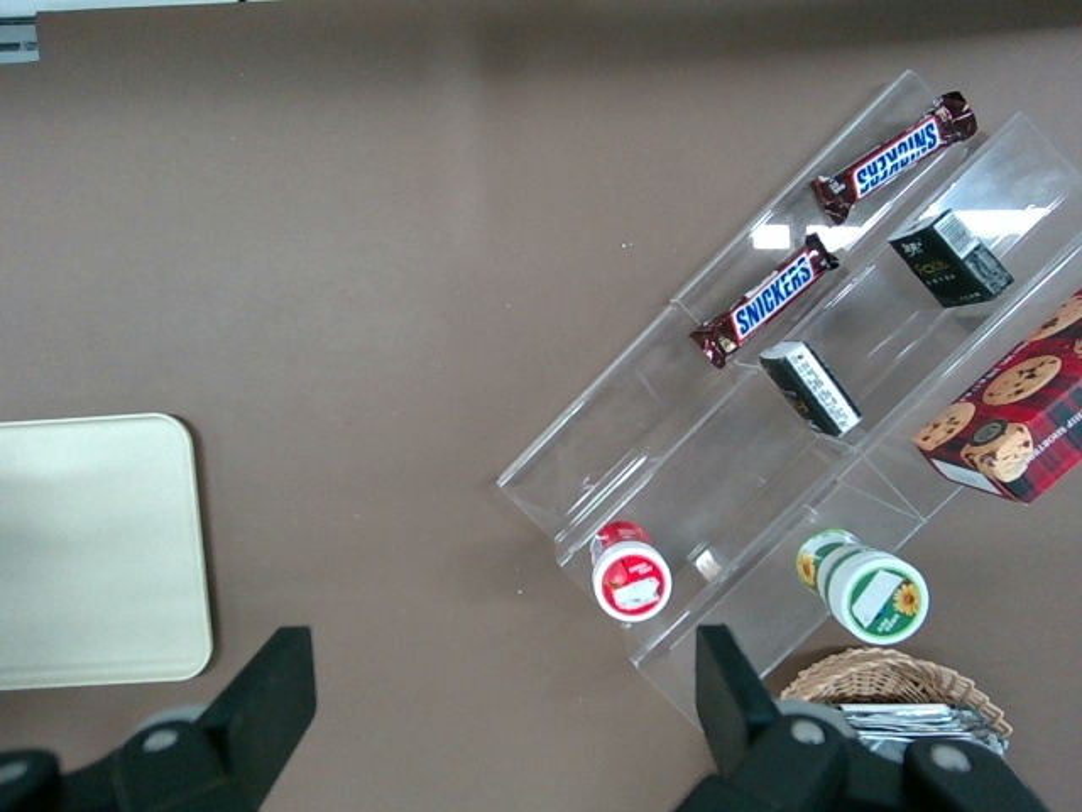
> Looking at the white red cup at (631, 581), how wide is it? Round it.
approx. 5 cm
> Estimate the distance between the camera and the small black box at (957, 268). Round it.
approx. 47 cm
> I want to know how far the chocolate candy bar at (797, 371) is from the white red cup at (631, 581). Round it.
approx. 18 cm
